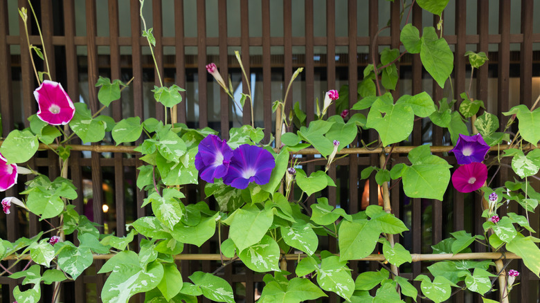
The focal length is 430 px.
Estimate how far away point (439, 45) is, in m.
0.795
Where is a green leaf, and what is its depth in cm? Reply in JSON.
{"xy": [436, 56], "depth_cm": 79.2}
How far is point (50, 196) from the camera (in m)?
0.795
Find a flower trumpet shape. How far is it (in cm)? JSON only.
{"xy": [249, 167], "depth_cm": 72.6}
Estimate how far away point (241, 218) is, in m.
0.701
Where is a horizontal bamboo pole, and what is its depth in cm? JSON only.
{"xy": [372, 256], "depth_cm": 84.2}
